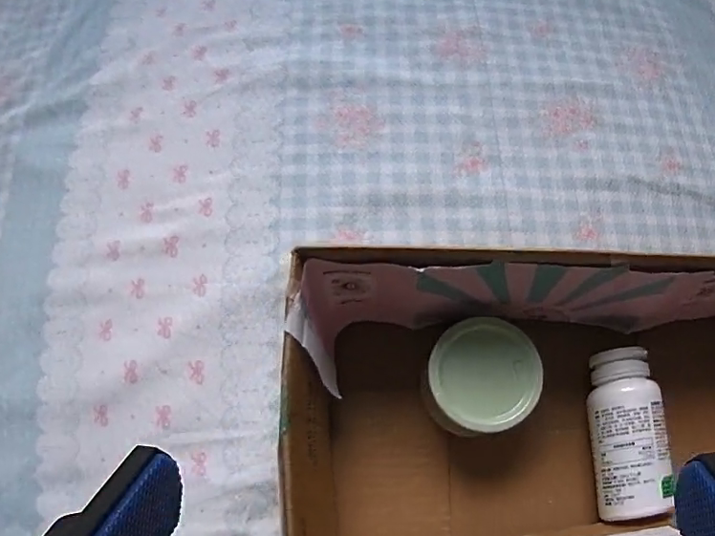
If arms enter from the left and right edges of the photo and the nearer arm always does the grasp, should the right arm take the white-lidded green jar near [480, 386]?
yes

Which way should the white-lidded green jar near [480, 386] slide to get farther from the centre of the photo, right or left?
right

